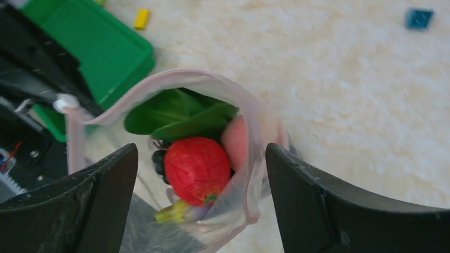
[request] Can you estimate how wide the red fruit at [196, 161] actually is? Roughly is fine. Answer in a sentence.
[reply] Width-wise, the red fruit at [196, 161] comes in at 69 mm.
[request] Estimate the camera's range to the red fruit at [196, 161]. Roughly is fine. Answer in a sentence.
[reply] The camera sees the red fruit at [196, 161] at a depth of 263 mm.
